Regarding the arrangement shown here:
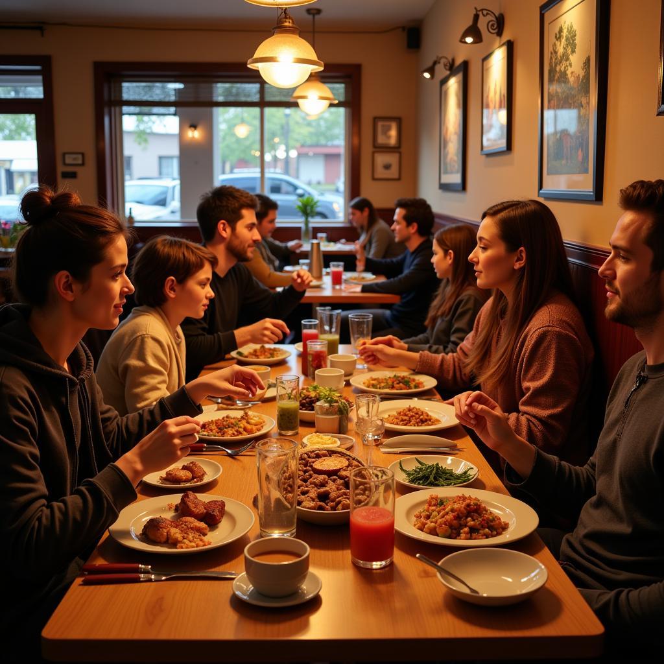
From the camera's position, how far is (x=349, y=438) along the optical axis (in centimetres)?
194

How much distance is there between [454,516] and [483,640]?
34cm

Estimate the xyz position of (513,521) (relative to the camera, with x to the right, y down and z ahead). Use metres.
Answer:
(0.37, 0.38, 1.47)

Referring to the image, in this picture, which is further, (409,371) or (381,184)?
(381,184)

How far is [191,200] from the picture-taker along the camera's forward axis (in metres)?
8.84

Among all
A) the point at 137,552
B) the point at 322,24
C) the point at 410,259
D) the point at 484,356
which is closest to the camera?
the point at 137,552

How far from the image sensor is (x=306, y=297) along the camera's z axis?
4.65m

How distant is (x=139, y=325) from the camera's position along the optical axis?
7.80 ft

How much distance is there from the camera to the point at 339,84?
8445 millimetres

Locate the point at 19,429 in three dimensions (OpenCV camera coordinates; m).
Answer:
(-0.60, 0.19, 1.40)

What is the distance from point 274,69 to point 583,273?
4.94 ft

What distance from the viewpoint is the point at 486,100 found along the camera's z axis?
4.77 metres

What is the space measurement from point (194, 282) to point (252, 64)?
1.05 meters

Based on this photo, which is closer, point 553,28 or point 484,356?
point 484,356

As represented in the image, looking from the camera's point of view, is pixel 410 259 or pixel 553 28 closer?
pixel 553 28

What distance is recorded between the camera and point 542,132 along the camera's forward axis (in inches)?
137

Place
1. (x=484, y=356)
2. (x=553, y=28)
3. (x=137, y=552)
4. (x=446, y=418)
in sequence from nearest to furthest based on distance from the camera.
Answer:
1. (x=137, y=552)
2. (x=446, y=418)
3. (x=484, y=356)
4. (x=553, y=28)

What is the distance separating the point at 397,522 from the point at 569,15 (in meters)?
2.50

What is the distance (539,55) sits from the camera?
3520 millimetres

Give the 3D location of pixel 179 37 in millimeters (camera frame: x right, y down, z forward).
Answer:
(-1668, -3225, 8023)

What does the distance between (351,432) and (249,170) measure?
23.8 feet

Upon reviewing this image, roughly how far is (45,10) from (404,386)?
22.4 feet

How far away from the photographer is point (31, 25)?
25.8 ft
